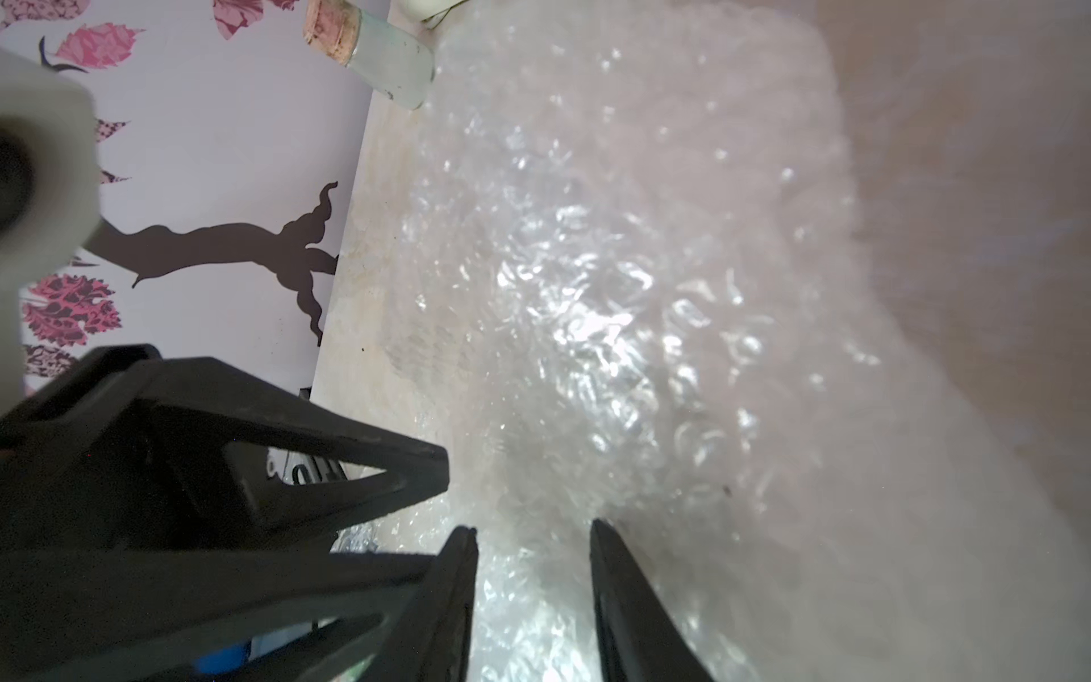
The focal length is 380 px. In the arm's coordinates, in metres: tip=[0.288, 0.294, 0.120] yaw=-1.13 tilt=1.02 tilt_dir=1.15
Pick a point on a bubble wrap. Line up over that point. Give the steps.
Bubble wrap: at (790, 524)
Where the gripper would land: (713, 500)
Offset right in the picture ≈ 0.028 m
Offset up in the picture ≈ -0.004 m
Picture right, in the arm's axes = (cos(yaw), sin(yaw)) = (cos(-1.13), sin(-1.13)) = (0.427, -0.904)
Picture up, in the arm's axes = (-sin(yaw), cos(yaw)) = (0.904, 0.427)
Move = offset right * picture right + offset up * picture up = 0.028 * (0.427, -0.904) + (-0.004) * (0.904, 0.427) = (0.008, -0.027) m
New position = tip + move = (0.288, 0.294) + (0.008, -0.027) = (0.296, 0.267) m
Length of the move = sqrt(0.008^2 + (-0.027)^2) = 0.028 m
Lined up to begin with (within 0.02 m)? 0.028 >= 0.02, so no
